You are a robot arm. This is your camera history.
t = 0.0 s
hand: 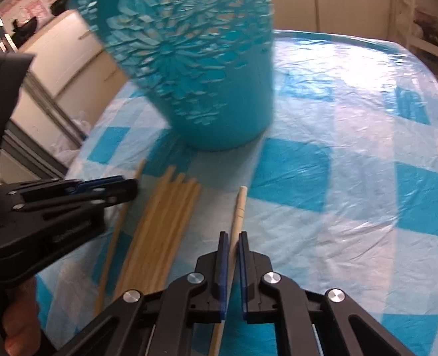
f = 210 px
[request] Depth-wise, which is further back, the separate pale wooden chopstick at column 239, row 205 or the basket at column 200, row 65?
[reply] the separate pale wooden chopstick
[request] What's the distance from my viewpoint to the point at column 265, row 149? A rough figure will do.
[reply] about 17 cm
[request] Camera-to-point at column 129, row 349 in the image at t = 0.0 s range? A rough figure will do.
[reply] about 4 cm
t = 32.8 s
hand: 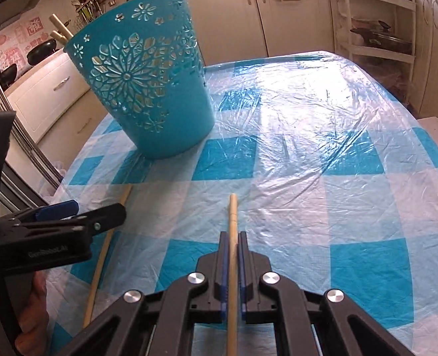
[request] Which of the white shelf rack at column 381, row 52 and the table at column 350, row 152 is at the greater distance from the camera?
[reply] the white shelf rack
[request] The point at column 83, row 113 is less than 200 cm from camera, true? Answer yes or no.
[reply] yes
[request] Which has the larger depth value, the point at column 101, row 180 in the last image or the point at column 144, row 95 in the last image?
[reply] the point at column 101, row 180 in the last image
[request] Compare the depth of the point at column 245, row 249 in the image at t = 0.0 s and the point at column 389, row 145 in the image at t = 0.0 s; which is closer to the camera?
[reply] the point at column 245, row 249 in the image at t = 0.0 s
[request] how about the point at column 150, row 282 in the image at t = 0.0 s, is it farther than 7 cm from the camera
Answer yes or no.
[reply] yes
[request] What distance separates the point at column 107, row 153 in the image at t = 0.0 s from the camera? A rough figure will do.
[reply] about 24 cm
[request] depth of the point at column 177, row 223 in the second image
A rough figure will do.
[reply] about 17 cm
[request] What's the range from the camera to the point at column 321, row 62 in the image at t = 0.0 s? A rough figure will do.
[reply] about 21 cm
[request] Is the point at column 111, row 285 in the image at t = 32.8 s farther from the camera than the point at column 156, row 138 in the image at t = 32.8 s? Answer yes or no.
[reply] no
